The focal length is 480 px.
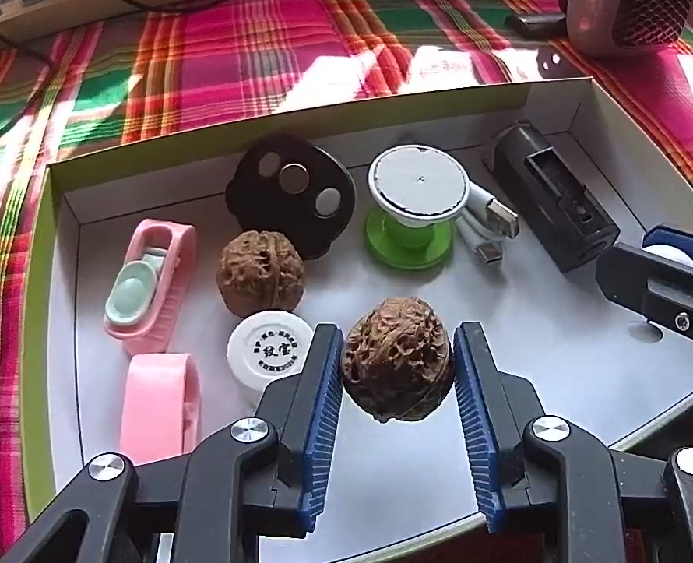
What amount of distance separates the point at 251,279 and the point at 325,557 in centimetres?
8.4

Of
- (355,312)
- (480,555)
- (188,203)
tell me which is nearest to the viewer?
(480,555)

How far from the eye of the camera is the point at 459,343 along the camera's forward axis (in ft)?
0.363

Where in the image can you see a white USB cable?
[490,223]

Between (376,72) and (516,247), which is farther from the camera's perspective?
(376,72)

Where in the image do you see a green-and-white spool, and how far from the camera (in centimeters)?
(415, 203), 14.7 centimeters

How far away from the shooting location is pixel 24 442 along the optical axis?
9.7 centimetres

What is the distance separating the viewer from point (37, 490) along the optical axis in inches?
3.72

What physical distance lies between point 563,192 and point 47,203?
0.624ft

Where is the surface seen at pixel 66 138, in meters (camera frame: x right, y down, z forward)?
(-0.143, -0.066, 0.205)

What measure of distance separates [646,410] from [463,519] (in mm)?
77

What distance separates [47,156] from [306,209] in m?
0.145

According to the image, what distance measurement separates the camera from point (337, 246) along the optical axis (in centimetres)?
17.6

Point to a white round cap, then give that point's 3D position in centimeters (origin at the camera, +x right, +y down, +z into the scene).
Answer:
(269,349), at (-2.2, 1.9, 13.4)

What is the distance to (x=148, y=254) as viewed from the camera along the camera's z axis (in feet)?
0.491

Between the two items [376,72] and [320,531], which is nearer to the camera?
[320,531]

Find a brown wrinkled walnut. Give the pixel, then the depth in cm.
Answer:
[396, 372], 10.4 cm

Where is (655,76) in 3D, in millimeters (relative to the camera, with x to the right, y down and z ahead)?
(216, -139, 264)

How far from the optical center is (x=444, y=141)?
197mm

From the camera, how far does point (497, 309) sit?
0.535 feet

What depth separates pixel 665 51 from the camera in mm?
289
